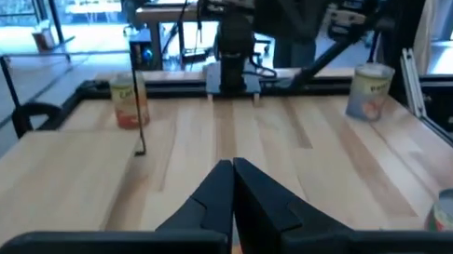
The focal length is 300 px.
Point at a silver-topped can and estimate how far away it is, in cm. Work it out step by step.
Pixel: (372, 79)
Edge pixels: (360, 118), (377, 63)
Size in pixels = √((377 - 360)² + (118 - 63)²) = 58 px
Physical size ≈ 10.9 cm
Distance from the camera = focal length · physical size / size in pixels = 300 · 10.9 / 58 = 56.4 cm
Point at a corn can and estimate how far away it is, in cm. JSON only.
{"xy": [121, 83], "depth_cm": 55.2}
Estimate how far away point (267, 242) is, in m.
0.07
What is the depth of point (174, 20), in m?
1.83
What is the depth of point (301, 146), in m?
0.53
